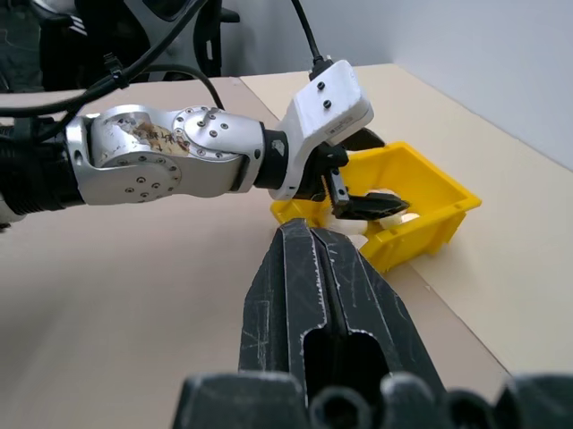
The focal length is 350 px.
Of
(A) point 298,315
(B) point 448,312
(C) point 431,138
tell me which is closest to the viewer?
(A) point 298,315

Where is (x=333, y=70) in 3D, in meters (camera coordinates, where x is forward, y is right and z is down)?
(0.248, 0.036, -0.102)

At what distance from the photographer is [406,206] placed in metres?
0.336

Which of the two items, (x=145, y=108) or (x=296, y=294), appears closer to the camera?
(x=296, y=294)

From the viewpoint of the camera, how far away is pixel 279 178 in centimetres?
27.8

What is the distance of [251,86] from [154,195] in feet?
1.515

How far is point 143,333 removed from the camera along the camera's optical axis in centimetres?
28.1

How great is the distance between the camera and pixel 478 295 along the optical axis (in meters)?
0.359

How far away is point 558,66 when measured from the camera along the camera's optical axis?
0.535m

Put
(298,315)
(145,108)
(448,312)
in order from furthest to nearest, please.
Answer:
(448,312) → (145,108) → (298,315)

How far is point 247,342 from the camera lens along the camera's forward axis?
6.1cm

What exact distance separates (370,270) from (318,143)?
195 millimetres

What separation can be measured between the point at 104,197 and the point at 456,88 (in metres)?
0.672

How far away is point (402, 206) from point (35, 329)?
0.325m

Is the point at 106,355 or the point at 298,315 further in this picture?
the point at 106,355

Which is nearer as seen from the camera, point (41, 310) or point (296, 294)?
point (296, 294)

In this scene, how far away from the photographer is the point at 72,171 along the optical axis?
22.8 centimetres

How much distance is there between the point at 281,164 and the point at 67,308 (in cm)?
21.1

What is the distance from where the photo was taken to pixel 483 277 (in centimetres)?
37.9

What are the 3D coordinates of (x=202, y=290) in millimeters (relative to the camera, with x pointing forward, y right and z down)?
(317, -71, 68)

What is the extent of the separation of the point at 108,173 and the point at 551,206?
57.6cm

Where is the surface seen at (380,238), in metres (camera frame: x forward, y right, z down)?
(0.303, 0.084, 0.020)

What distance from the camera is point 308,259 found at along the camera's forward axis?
0.072 metres
